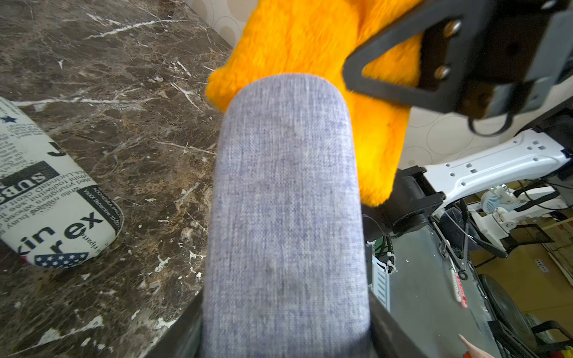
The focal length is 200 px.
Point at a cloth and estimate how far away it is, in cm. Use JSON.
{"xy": [285, 303], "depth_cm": 6.6}
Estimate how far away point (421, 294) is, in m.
0.416
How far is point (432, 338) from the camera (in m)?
0.359
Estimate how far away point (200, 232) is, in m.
0.232
